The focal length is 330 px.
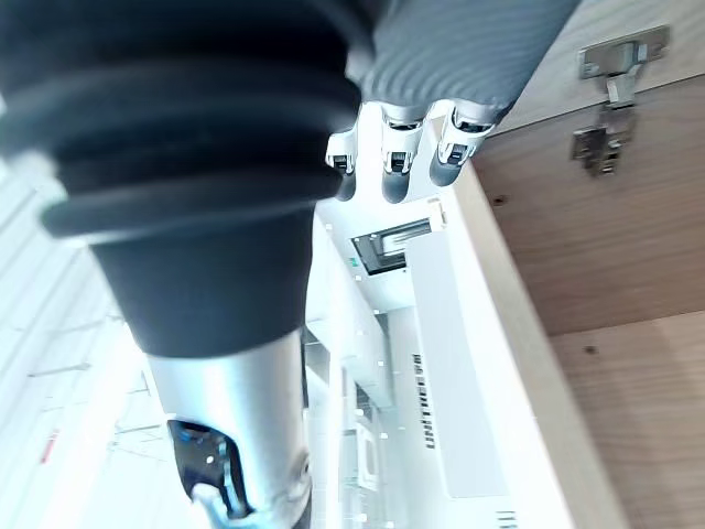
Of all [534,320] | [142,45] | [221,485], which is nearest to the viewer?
[142,45]

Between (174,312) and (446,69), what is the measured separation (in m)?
0.078

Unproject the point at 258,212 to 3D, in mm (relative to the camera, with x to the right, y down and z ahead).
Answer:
(-14, -11, 53)

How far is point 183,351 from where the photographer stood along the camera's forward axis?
0.062 meters

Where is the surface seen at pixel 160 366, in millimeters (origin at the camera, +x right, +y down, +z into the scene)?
(-36, 17, 65)

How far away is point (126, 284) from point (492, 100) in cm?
9.4

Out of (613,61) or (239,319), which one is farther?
(613,61)

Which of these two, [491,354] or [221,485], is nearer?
[221,485]

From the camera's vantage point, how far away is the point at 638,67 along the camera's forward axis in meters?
0.244

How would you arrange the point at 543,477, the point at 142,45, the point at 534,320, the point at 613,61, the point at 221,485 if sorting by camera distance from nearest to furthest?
the point at 142,45 < the point at 221,485 < the point at 543,477 < the point at 534,320 < the point at 613,61

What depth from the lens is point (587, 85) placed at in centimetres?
25.4

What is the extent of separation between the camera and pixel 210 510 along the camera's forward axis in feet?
0.264

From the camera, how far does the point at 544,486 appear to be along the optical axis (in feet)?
0.421

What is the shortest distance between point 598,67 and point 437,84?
26.2cm

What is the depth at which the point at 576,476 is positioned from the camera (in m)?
0.121

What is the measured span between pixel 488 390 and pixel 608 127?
242 millimetres

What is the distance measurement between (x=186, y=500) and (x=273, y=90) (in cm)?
9.0

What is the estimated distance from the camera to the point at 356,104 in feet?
0.212

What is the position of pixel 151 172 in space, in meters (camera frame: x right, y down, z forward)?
(-0.028, -0.015, 0.048)

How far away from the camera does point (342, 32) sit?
0.178ft

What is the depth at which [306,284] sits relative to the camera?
71 mm

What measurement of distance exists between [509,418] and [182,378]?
16.1cm
